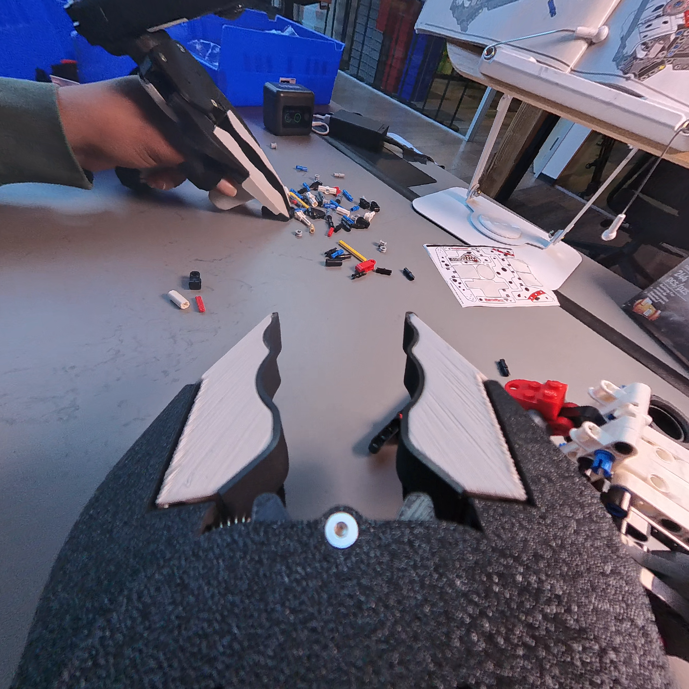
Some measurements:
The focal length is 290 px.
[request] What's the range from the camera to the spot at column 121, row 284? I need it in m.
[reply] 0.223 m
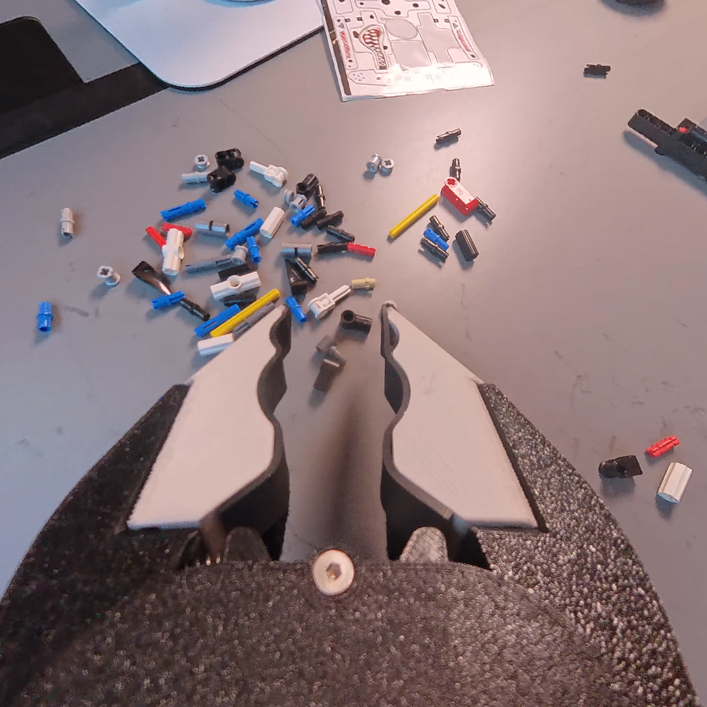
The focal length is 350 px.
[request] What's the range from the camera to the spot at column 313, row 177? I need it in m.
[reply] 0.198 m
